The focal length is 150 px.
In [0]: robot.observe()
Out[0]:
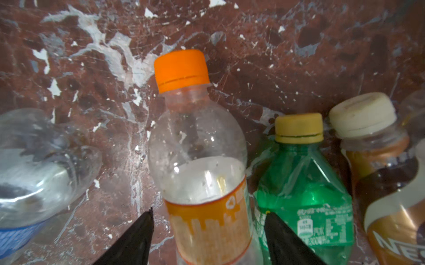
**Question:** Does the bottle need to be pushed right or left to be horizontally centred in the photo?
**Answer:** left

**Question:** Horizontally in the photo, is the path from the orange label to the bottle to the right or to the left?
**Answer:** right

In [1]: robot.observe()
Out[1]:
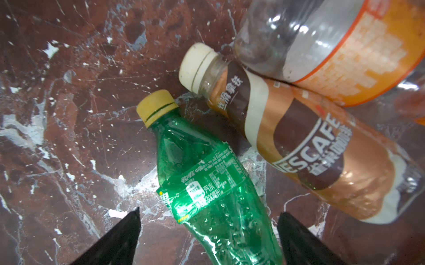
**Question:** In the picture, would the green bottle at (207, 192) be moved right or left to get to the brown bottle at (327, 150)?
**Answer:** right

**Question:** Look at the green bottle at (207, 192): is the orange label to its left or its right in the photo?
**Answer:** right

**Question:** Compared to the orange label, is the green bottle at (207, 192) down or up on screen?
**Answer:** down

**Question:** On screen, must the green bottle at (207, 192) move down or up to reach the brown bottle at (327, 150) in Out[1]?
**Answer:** up

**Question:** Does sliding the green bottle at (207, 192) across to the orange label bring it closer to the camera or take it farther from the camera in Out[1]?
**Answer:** closer

